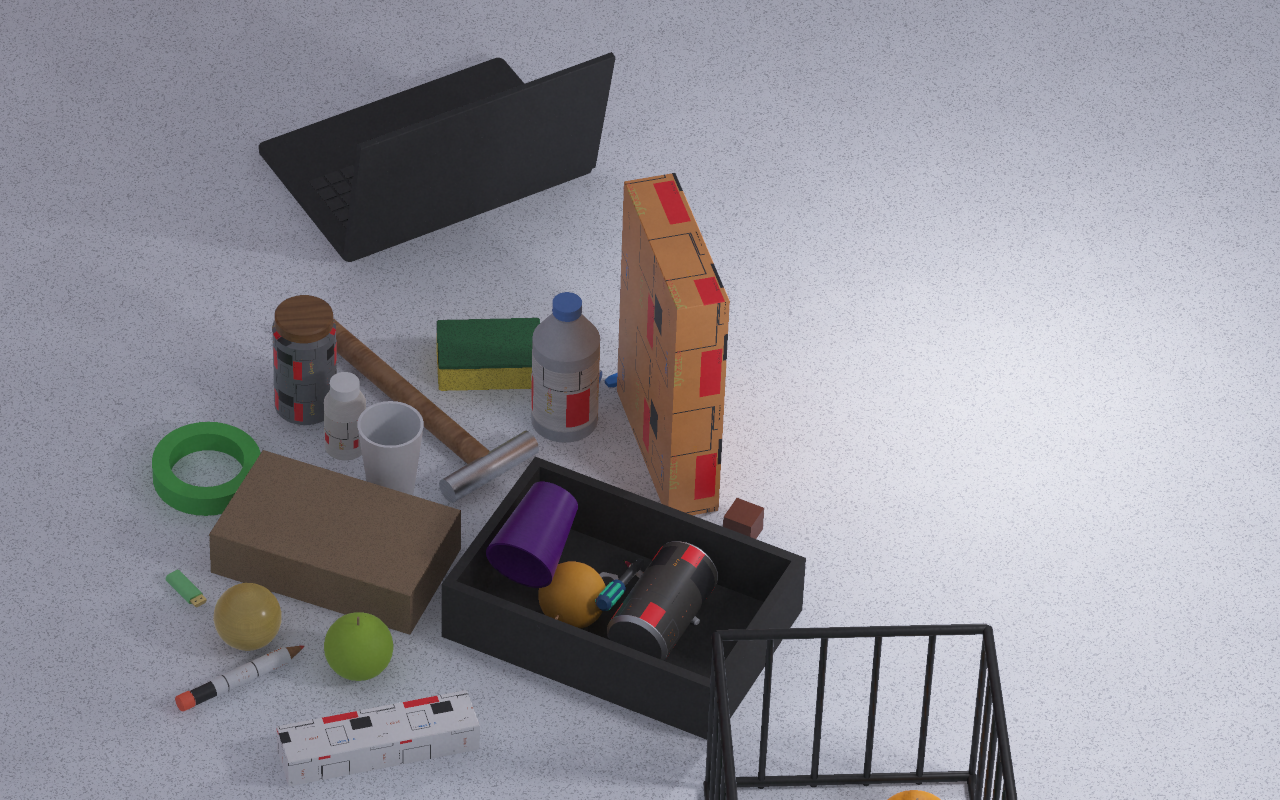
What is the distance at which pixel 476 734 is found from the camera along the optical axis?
5163 mm

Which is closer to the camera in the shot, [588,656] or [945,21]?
[588,656]

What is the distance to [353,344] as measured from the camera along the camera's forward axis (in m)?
5.542

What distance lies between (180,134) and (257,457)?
528 mm

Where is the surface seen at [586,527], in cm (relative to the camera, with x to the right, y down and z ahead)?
(-5.4, 12.8, 537.9)

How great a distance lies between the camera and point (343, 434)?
17.816 feet

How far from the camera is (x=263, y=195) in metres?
5.739

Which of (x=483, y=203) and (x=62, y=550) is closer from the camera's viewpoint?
(x=62, y=550)

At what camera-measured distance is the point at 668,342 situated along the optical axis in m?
5.265

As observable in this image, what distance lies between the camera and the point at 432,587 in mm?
5312

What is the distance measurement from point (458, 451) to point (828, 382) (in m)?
0.402

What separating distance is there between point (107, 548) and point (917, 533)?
814 millimetres

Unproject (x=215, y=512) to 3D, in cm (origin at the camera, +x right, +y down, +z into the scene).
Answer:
(-42.8, 11.3, 539.3)

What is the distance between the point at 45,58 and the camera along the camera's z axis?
588.9cm

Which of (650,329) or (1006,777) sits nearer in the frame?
(1006,777)

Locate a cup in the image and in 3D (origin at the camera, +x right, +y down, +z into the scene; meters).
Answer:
[391,444], at (-0.251, 0.045, 5.417)

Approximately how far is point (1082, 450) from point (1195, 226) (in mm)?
372

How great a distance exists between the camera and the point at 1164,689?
5.261 m
